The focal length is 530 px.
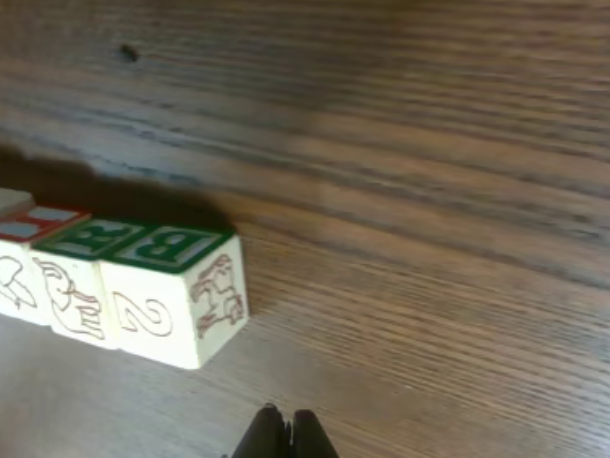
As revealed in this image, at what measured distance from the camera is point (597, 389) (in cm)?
12.7

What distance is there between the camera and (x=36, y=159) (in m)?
0.18

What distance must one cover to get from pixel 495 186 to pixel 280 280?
0.07 m

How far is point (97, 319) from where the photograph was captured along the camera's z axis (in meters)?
0.15

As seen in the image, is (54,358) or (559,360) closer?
(559,360)

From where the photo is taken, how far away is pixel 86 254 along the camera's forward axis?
0.15 metres

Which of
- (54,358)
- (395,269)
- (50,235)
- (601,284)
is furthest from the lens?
(54,358)

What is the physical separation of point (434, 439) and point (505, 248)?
0.07 m

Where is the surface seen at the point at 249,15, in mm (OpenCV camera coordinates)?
(-14, -53, 130)

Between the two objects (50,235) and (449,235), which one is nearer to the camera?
(449,235)

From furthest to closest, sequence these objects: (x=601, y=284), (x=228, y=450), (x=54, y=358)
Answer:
(x=54, y=358) > (x=228, y=450) > (x=601, y=284)

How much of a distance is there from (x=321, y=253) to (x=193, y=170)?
46 millimetres

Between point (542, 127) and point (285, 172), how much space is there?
0.06m

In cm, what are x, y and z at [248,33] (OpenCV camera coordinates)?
(-1.4, -4.9, 13.2)

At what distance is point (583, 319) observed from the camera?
0.12 meters

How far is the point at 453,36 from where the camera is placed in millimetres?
112

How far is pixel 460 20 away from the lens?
0.11 metres

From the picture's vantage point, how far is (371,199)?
134mm

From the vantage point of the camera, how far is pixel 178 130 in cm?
15.3

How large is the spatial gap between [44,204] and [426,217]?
0.14 meters

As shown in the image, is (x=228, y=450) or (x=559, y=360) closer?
(x=559, y=360)

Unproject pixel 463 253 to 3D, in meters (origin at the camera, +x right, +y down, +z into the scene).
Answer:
(0.038, 0.006, 0.129)

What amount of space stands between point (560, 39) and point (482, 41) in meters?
0.01
